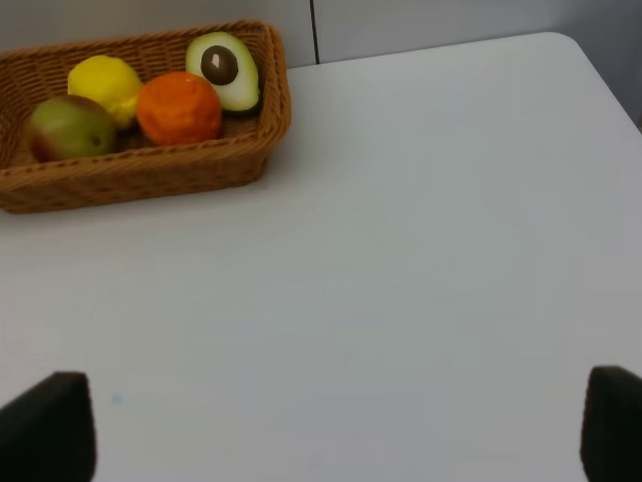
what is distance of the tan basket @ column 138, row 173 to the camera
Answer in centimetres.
49.6 cm
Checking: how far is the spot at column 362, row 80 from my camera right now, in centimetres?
64.5 cm
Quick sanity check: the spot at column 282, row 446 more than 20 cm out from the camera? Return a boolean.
true
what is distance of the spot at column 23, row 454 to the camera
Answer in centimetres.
8.9 cm
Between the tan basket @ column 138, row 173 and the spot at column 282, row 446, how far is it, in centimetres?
24.5 cm
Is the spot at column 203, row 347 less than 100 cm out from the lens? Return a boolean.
true
